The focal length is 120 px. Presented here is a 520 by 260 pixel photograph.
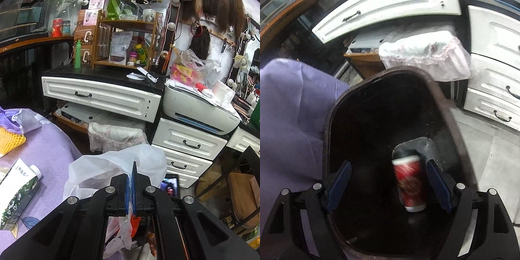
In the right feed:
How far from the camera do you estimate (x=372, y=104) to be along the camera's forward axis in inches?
10.67

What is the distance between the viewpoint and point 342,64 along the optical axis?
1265 mm

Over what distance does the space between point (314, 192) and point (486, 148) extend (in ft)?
2.348

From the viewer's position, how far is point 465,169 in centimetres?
10.4

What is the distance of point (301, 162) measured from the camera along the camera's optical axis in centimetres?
13.2

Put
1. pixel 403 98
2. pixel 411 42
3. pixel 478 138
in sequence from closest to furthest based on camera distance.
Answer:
pixel 403 98
pixel 411 42
pixel 478 138

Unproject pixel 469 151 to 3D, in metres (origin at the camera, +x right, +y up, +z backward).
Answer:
(0.415, -0.112, -0.538)

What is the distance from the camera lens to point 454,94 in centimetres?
60.4

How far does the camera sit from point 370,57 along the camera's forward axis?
1.895ft

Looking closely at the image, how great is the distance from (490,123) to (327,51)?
1692 millimetres

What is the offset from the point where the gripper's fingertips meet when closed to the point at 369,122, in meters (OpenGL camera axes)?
(-0.052, 0.056, -0.181)

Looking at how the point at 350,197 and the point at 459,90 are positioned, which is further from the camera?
the point at 459,90

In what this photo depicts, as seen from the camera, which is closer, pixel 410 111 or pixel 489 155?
pixel 410 111

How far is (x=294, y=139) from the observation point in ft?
0.424

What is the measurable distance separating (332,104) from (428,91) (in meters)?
0.185

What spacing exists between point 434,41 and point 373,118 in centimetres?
30.9

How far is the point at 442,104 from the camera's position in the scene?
0.142 meters

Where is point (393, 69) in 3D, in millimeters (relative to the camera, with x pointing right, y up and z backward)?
(6, 110, -205)

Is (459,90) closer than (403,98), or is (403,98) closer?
(403,98)

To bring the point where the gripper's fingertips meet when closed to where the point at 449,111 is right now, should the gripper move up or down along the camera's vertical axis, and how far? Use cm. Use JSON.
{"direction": "up", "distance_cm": 5.8}

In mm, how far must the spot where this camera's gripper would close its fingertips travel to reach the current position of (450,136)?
75

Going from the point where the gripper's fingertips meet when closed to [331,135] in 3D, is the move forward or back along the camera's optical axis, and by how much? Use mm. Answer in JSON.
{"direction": "forward", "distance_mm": 81}

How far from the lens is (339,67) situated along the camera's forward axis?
4.139 feet

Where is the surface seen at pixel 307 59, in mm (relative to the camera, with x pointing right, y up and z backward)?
(-991, 846, -1041)

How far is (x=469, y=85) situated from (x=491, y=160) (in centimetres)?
40.4

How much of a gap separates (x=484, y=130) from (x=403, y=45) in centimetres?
59.3

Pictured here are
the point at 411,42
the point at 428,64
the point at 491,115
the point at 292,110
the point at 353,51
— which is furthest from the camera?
the point at 353,51
